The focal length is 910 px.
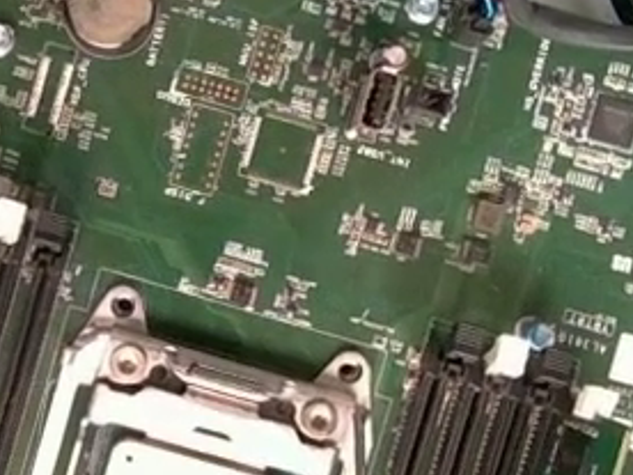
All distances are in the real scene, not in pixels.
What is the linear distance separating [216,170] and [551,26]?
8.2 centimetres

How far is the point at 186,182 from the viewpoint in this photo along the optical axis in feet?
0.70

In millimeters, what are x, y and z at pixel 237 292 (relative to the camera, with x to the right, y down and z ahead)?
(-19, 13, 215)

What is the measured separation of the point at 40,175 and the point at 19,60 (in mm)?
28

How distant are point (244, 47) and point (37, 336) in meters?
0.08

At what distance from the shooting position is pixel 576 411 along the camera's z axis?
0.21 meters

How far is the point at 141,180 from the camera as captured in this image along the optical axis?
0.21 meters

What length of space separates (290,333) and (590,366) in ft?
0.24

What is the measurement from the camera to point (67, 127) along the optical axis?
210 mm

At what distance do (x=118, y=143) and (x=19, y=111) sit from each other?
2.5 cm

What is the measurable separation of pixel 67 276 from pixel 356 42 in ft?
0.29

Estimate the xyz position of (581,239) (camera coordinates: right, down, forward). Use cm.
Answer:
(6.2, 0.1, 22.9)

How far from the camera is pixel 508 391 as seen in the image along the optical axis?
0.22 metres

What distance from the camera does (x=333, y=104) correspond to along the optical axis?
0.722 ft

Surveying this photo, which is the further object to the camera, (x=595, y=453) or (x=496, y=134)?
(x=496, y=134)

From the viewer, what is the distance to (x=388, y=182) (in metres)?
0.22

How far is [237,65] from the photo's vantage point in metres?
0.22

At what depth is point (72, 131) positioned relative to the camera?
0.690 ft

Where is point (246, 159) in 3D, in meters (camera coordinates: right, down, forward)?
(-0.017, -0.019, 0.217)

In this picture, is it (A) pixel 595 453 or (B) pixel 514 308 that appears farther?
(B) pixel 514 308
